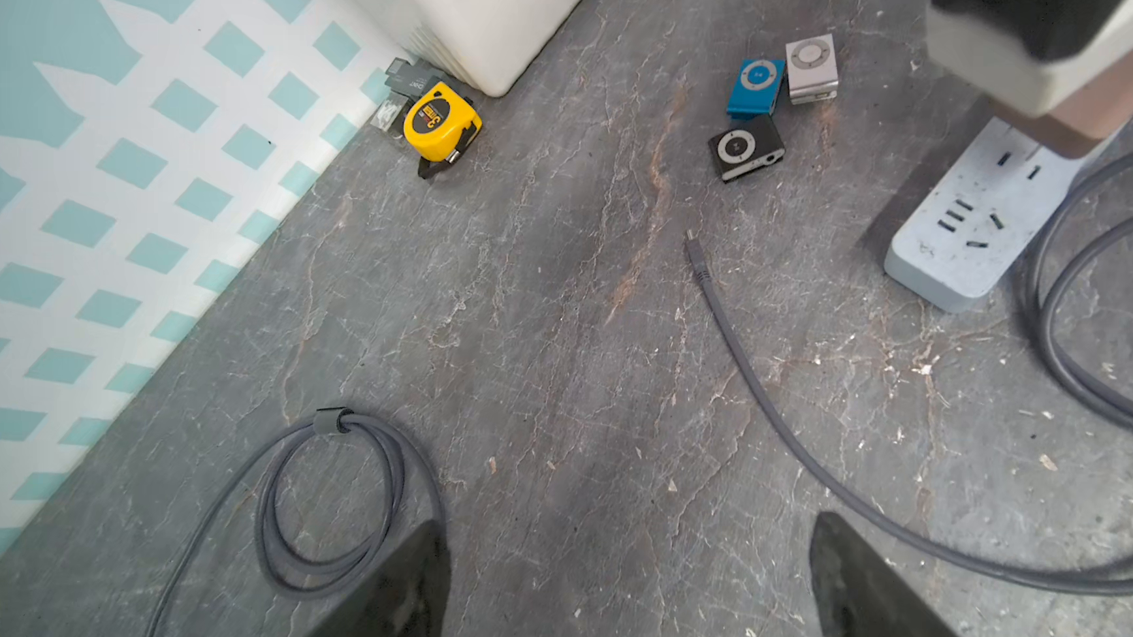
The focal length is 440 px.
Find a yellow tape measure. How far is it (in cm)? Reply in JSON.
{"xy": [441, 120], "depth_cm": 35.0}
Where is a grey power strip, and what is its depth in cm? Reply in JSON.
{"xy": [959, 242], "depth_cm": 20.2}
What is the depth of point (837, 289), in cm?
23.9
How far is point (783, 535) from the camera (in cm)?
20.9
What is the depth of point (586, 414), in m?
0.260
